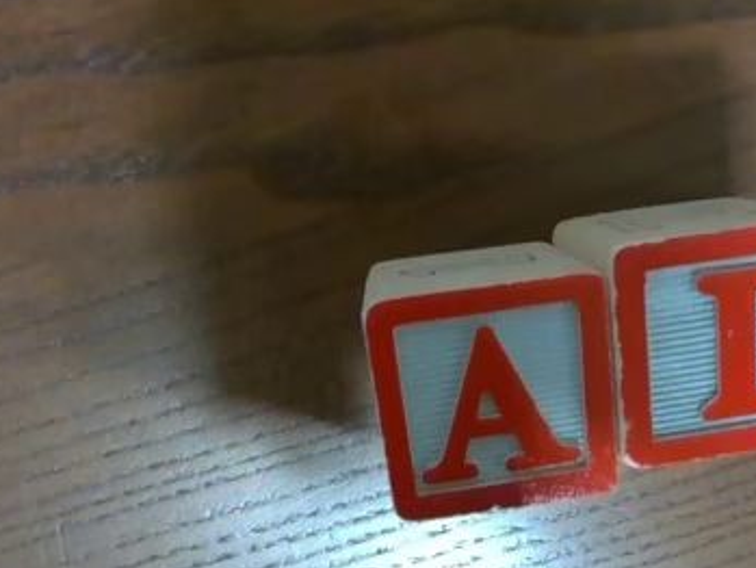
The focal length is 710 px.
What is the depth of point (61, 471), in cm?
11.6
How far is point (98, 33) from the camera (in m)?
0.099
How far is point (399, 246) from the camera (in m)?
0.111
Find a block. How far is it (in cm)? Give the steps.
Pixel: (486, 319)
Edges: (377, 394), (609, 362)
Span in the image = √((609 − 377)² + (394 − 362)²) = 234 px
Actual span ≈ 2.8 cm
Depth = focal length × actual span ÷ span in the image = 710 × 2.8 ÷ 234 = 8.5 cm
